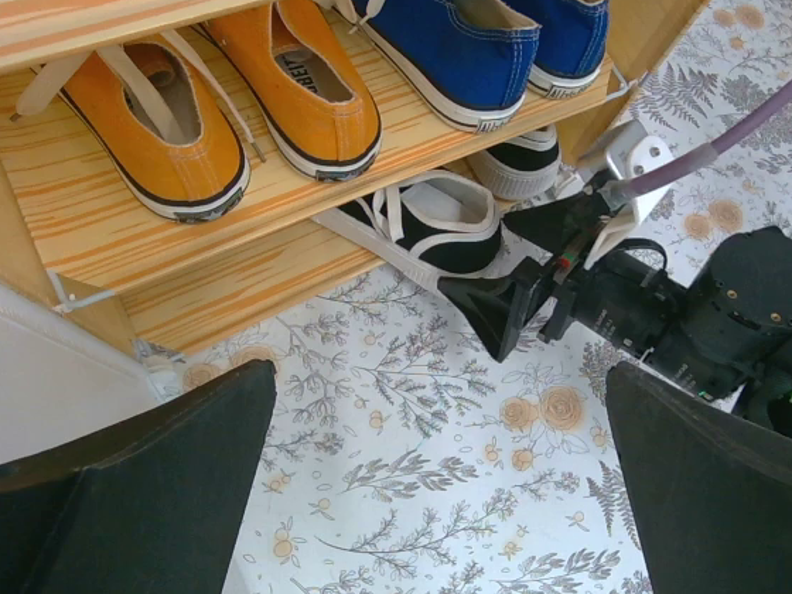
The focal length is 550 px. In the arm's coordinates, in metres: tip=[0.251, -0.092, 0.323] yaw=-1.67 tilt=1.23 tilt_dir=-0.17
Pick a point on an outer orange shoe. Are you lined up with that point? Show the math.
Outer orange shoe: at (321, 112)
Where the gripper would land, going straight down: (371, 457)
Gap right in the picture ≈ -0.046 m
Gap up in the picture ≈ 0.157 m
Picture right, in the arm's axes = (cos(yaw), sin(yaw)) = (cos(-1.67), sin(-1.67)) = (-0.099, -0.995)
Picture up, in the arm's axes = (-sin(yaw), cos(yaw)) = (0.995, -0.099)
Move = gap right × picture right + gap up × picture up = -0.046 × (-0.099, -0.995) + 0.157 × (0.995, -0.099) = (0.161, 0.030) m
Goal = tip + move = (0.251, -0.092) + (0.161, 0.030) = (0.412, -0.062) m
Distance to move = √(0.161² + 0.030²) = 0.164 m
Lined up (within 0.02 m)? 0.164 ≥ 0.02, so no
